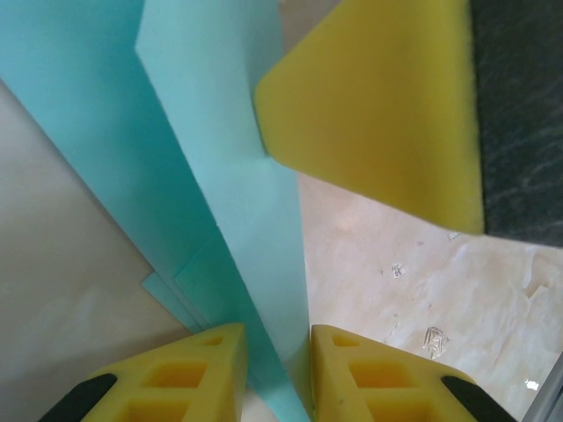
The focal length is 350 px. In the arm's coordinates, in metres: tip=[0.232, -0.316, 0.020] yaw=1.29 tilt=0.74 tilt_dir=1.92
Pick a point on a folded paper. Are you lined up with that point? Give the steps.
Folded paper: at (233, 193)
Going straight down, the gripper lands at: (278, 340)
Offset right in the image: about -0.023 m
Offset up in the image: about 0.039 m
Image right, in the arm's axes = (cos(yaw), sin(yaw)) = (cos(1.29), sin(1.29)) = (0.277, 0.961)
Image up, in the arm's axes = (-sin(yaw), cos(yaw)) = (-0.961, 0.277)
Move = offset right * image right + offset up * image up = -0.023 * (0.277, 0.961) + 0.039 * (-0.961, 0.277) = (-0.044, -0.011) m
Goal = tip + move = (0.232, -0.316) + (-0.044, -0.011) = (0.188, -0.327) m
Distance to move = sqrt((-0.044)^2 + (-0.011)^2) = 0.045 m
Lined up (within 0.02 m)? 0.045 >= 0.02, so no
